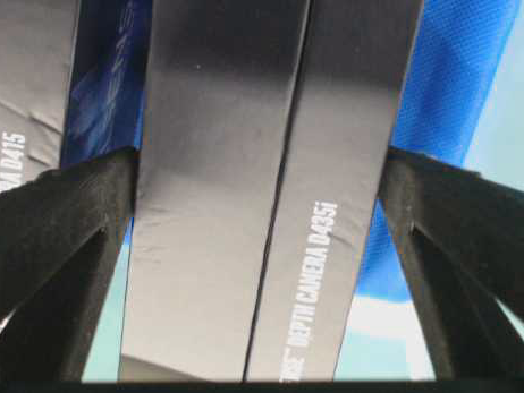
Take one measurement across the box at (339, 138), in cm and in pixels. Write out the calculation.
Real span ~ 1.9 cm
Opposite edges: (291, 128), (386, 148)
Span in pixels = sqrt((386 - 291)**2 + (148 - 128)**2) = 97 px
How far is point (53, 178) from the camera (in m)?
0.13
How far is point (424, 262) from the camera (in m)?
0.14
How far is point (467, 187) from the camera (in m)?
0.12
